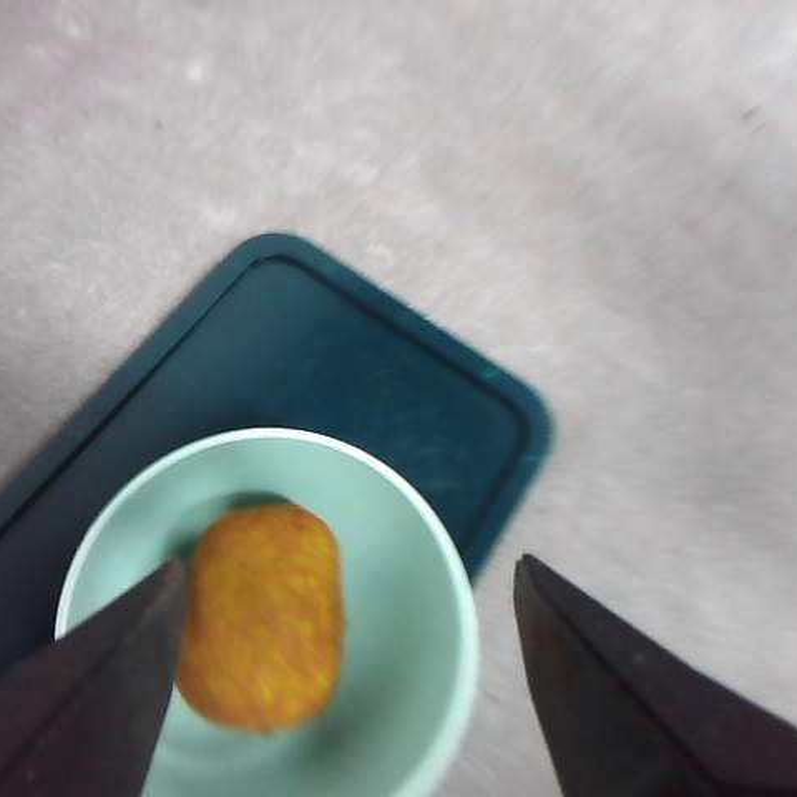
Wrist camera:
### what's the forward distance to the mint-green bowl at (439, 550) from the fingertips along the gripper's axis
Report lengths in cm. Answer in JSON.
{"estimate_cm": 10.5}

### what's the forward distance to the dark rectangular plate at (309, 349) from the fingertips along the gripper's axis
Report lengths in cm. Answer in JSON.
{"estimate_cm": 20.6}

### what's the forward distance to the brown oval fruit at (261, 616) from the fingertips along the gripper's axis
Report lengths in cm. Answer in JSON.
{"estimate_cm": 8.8}

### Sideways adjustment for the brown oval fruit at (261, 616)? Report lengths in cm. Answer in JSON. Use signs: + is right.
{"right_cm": -2.9}

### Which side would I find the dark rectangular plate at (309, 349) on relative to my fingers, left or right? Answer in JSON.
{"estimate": "left"}

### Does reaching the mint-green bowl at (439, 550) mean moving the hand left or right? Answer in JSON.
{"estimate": "right"}

